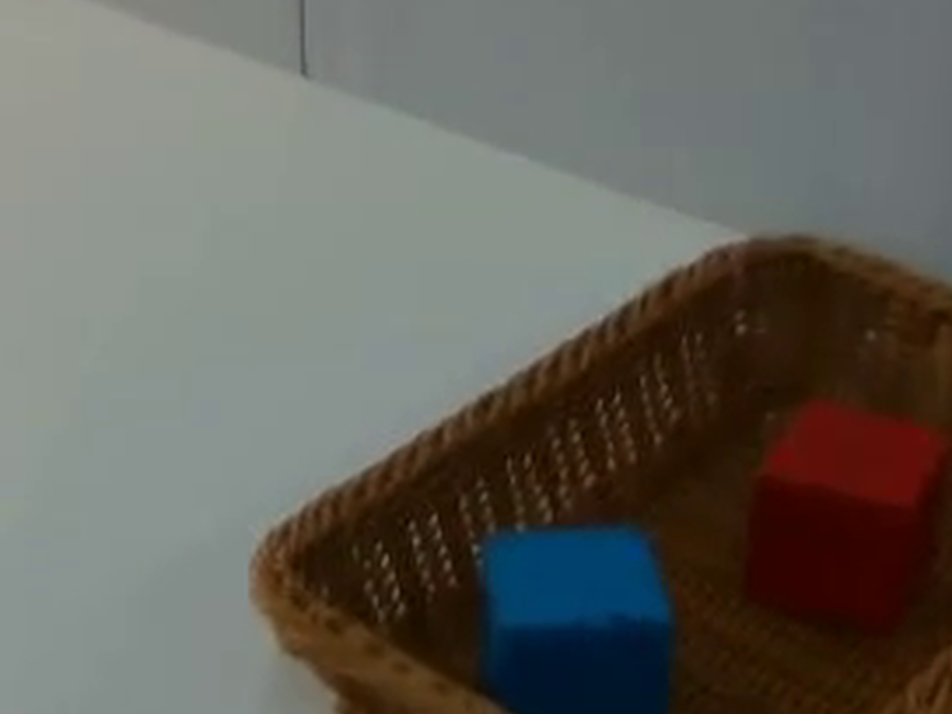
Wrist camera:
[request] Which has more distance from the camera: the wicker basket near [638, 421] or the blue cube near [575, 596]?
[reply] the wicker basket
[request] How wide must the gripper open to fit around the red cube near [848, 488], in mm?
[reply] 54mm
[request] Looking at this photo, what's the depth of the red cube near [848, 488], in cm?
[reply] 65.6cm
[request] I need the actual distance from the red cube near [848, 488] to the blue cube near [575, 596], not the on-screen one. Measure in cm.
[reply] 10.5cm
